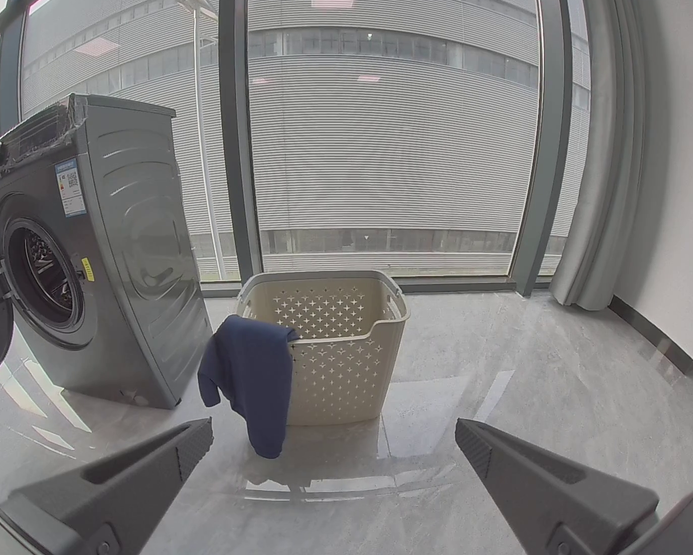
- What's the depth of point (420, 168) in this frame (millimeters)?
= 1167
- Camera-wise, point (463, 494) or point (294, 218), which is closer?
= point (463, 494)
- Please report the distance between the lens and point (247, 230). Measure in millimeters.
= 1054
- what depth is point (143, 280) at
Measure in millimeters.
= 533
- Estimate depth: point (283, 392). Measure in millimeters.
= 482
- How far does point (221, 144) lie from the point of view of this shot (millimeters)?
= 999
